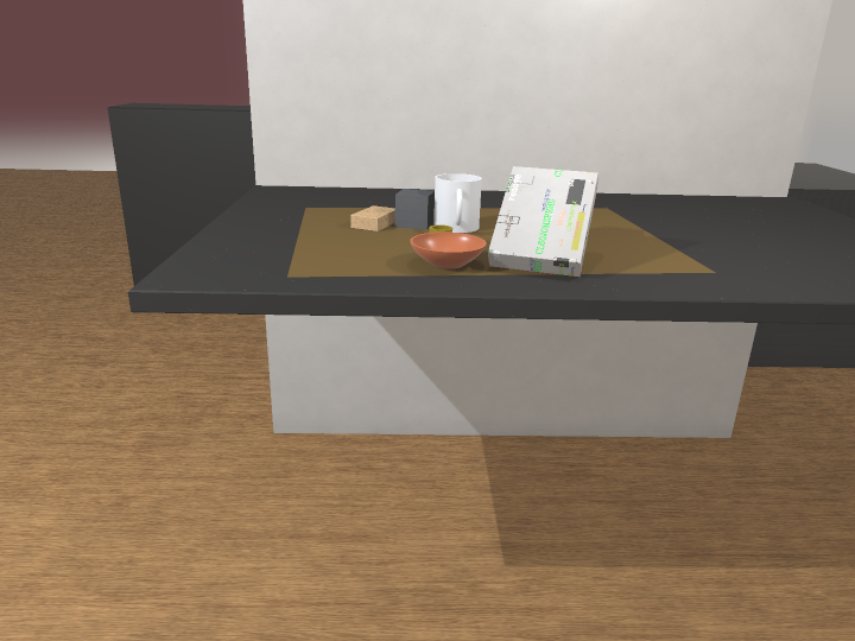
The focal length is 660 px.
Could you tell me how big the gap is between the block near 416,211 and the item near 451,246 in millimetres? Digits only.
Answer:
145
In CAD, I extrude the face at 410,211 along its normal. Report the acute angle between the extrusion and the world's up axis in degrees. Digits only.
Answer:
90
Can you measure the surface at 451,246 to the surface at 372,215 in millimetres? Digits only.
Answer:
202
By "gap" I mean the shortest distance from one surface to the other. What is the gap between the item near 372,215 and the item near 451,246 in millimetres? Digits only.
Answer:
155
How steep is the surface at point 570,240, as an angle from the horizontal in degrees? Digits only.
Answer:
35
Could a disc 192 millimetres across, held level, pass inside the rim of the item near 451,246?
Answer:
nope
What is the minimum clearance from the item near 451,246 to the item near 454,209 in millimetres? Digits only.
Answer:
95
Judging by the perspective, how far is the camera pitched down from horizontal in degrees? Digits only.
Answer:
22
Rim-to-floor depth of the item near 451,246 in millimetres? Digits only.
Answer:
26
